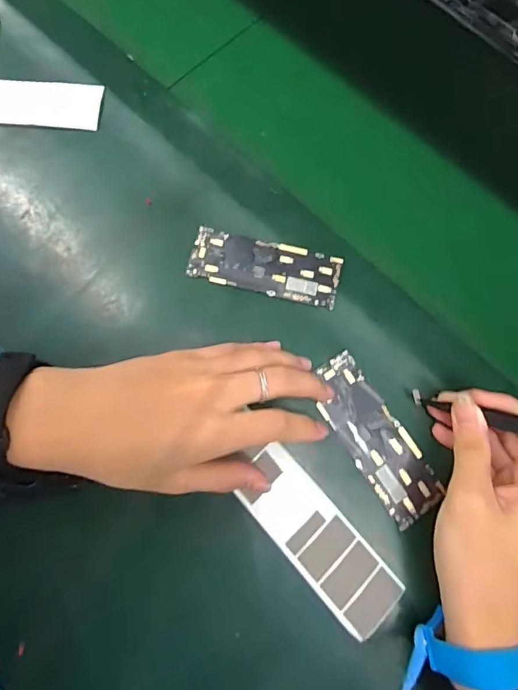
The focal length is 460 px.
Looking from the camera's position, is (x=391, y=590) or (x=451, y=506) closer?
(x=451, y=506)

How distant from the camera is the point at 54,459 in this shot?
0.286m

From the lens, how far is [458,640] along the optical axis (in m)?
0.299

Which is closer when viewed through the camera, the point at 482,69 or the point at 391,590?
the point at 391,590

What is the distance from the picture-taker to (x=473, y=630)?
29.6 centimetres

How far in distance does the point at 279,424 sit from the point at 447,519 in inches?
4.58

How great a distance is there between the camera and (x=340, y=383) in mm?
368

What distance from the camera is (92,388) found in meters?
0.294

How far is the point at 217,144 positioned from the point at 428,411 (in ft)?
0.934

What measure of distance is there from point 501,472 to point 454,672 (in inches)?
4.68

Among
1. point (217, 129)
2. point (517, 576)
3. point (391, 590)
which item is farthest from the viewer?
point (217, 129)

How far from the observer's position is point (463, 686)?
0.977ft

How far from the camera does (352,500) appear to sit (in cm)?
36.0

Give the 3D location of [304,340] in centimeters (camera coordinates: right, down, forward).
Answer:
(3.7, -0.9, 37.5)

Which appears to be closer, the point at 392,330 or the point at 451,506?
the point at 451,506

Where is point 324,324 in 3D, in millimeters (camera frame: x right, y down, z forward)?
(54, -22, 375)

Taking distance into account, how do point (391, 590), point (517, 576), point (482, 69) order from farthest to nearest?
1. point (482, 69)
2. point (391, 590)
3. point (517, 576)

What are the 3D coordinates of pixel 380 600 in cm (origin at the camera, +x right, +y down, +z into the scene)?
(8.4, 16.7, 35.1)

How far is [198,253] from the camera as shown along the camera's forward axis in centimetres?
38.2

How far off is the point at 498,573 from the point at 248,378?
7.12 inches

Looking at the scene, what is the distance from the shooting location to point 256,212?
1.260ft

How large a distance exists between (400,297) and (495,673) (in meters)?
0.237

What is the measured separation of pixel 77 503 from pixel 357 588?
201mm
